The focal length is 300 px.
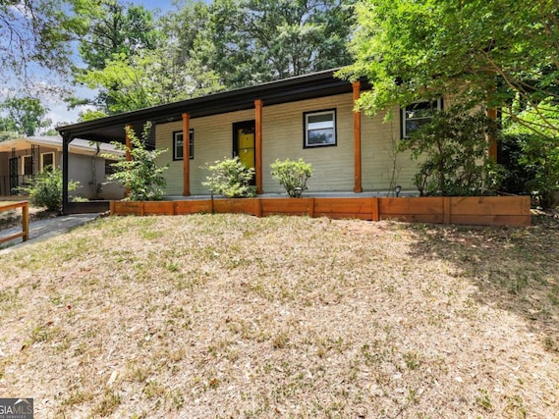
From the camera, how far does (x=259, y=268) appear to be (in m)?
3.83

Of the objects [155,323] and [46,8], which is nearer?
[155,323]

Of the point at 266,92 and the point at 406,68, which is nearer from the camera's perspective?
the point at 406,68

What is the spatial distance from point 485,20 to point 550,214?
13.8ft

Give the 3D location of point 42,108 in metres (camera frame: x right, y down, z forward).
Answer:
(-9.60, -4.11, 12.55)

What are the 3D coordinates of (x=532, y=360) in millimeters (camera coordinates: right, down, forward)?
(1777, 1059, 2100)

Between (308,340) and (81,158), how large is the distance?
16.3 m

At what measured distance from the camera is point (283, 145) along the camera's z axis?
29.3ft

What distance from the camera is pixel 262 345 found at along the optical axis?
8.13ft

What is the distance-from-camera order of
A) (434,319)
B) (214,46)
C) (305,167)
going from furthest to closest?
(214,46) > (305,167) > (434,319)

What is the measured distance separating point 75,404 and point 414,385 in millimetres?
2310

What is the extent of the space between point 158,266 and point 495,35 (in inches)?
218

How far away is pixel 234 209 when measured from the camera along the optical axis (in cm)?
683

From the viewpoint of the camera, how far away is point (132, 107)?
18.5 meters

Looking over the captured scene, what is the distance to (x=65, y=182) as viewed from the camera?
37.0ft

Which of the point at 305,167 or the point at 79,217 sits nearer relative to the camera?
the point at 305,167

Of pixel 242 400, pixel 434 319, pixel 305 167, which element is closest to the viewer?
pixel 242 400

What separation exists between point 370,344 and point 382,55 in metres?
4.69

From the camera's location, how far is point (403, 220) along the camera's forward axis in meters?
5.29

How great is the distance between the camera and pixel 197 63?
739 inches

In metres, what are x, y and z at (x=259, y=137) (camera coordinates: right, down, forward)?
(-0.49, -1.83, 7.76)

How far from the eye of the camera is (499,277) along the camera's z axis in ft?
10.6

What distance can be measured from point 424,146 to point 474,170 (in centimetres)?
88
